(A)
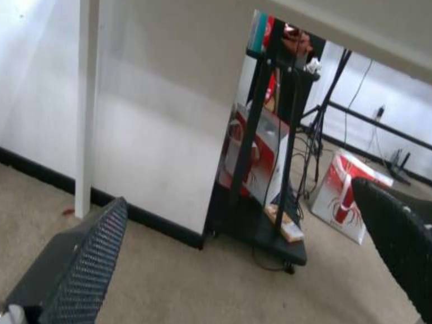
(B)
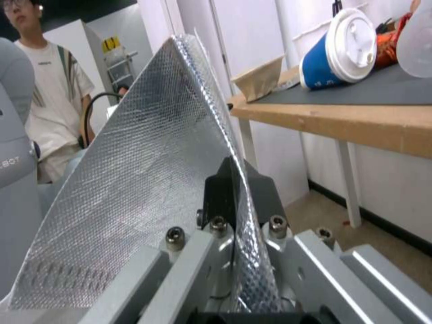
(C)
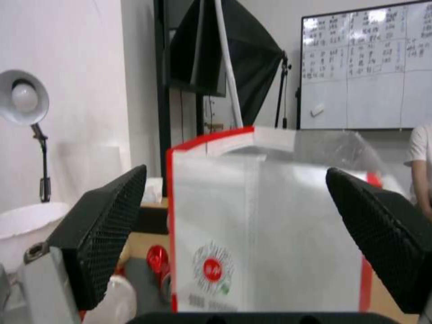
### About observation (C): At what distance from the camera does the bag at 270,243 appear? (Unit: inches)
From where the picture was taken, the bag at 270,243 is about 8 inches away.

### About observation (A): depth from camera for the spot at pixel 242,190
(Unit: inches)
The distance between the camera and the spot at pixel 242,190 comes out to 49 inches.

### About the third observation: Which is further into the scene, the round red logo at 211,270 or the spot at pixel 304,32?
Seen from the camera, of the round red logo at 211,270 and the spot at pixel 304,32 the further one is the spot at pixel 304,32.

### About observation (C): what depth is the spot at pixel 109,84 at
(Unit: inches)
Looking through the camera, the spot at pixel 109,84 is about 33 inches away.

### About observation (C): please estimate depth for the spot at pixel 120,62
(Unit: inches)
From the lens, the spot at pixel 120,62 is about 32 inches away.

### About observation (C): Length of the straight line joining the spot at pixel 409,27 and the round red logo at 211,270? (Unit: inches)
The real-world distance between the spot at pixel 409,27 and the round red logo at 211,270 is approximately 106 inches.

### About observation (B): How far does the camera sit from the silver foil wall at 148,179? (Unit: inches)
Looking through the camera, the silver foil wall at 148,179 is about 7 inches away.

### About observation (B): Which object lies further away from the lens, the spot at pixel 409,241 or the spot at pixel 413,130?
As for the spot at pixel 409,241 and the spot at pixel 413,130, the farther away is the spot at pixel 409,241.

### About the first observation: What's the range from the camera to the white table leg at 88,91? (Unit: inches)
The depth at the white table leg at 88,91 is 32 inches.

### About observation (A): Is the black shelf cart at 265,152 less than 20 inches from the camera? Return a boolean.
false

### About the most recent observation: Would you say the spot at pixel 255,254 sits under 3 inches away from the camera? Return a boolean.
false

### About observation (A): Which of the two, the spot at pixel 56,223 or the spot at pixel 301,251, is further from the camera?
Of the spot at pixel 56,223 and the spot at pixel 301,251, the one sitting further away is the spot at pixel 301,251.

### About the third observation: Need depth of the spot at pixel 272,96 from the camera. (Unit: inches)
From the lens, the spot at pixel 272,96 is about 99 inches away.

